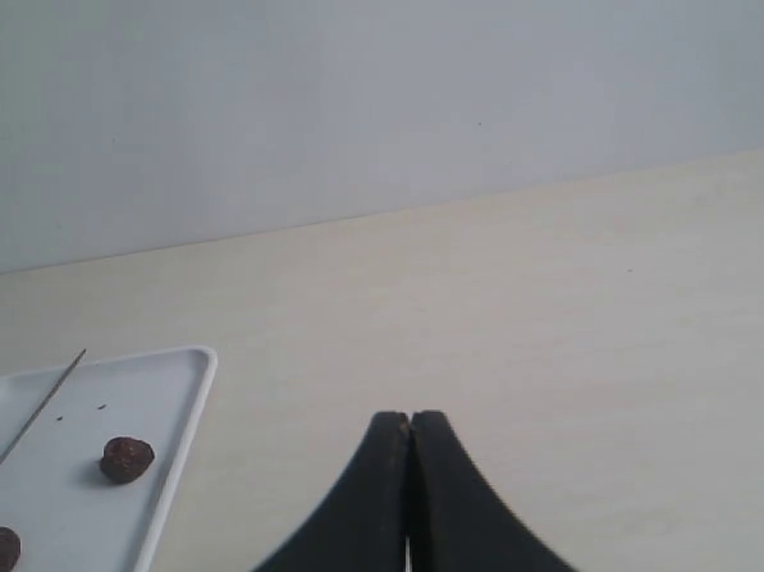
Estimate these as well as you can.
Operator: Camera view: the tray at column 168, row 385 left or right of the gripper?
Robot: left
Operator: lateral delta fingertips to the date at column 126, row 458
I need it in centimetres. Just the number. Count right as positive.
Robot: -16.6
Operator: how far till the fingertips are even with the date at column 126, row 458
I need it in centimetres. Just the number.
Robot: 22.3
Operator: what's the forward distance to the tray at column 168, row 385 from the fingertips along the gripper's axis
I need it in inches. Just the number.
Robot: 12.3
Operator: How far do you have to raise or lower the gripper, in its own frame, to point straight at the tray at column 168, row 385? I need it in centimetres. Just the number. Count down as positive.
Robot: 16.5
